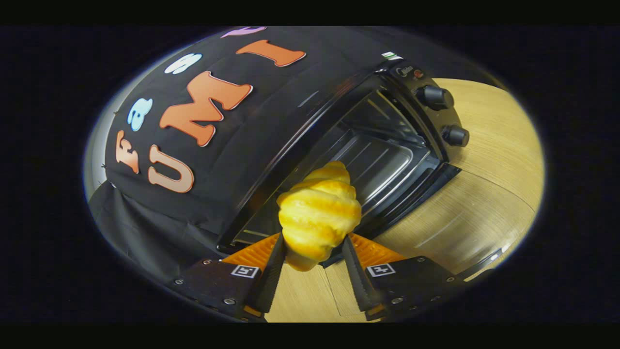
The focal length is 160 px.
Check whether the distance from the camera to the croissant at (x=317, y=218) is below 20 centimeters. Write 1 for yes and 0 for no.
1
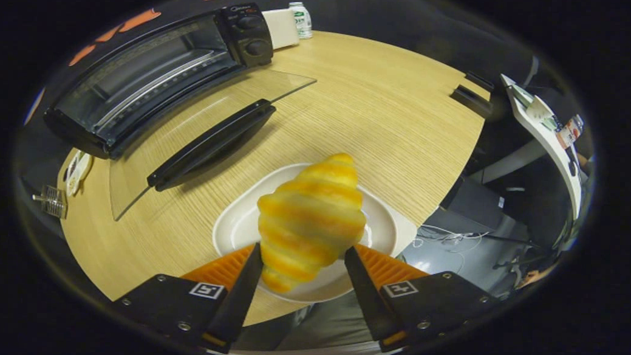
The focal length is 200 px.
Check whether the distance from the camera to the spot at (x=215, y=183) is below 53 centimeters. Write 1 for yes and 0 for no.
1
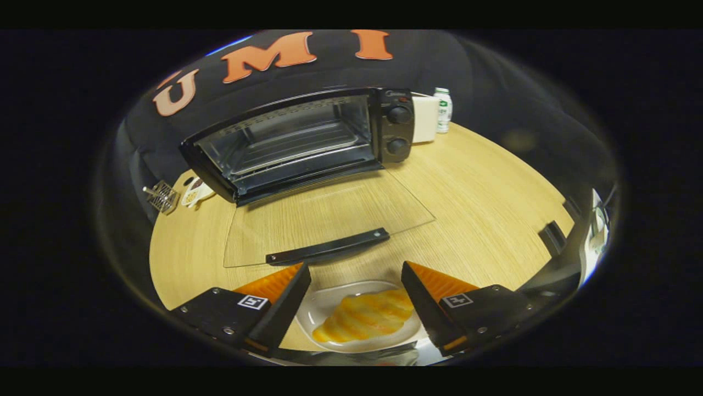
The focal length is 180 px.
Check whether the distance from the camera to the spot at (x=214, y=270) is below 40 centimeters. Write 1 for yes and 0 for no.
1
